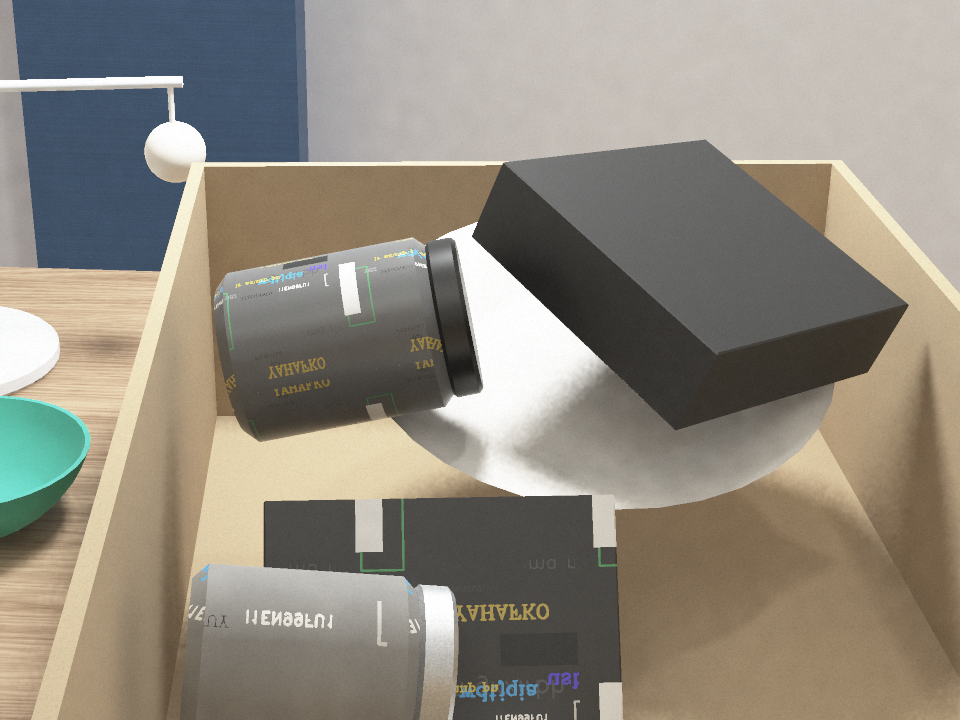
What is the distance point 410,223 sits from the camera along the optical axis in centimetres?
103.1

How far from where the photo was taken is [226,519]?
95.4 cm

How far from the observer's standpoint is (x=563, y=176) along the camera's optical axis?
83.6 cm

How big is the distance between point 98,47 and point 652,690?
2107 mm

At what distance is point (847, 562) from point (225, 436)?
1.275 feet

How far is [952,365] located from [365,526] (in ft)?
1.003

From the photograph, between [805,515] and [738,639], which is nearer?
[738,639]

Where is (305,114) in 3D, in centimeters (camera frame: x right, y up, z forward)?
(-29.2, 41.1, 280.4)

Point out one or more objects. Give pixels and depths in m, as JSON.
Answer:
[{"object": "ball", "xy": [174, 151], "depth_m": 1.078}, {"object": "box", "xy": [686, 276], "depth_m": 0.799}]

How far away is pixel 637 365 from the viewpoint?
30.92 inches

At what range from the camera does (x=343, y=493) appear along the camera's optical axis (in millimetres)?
984

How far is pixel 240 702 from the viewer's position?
62.5 cm

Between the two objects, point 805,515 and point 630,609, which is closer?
point 630,609

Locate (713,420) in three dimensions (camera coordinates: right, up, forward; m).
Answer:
(0.122, -0.032, 0.878)

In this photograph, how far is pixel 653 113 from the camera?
9.939ft

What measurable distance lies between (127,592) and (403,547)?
0.132 meters

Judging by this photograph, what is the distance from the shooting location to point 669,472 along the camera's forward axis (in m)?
0.838

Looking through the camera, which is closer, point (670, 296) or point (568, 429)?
point (670, 296)
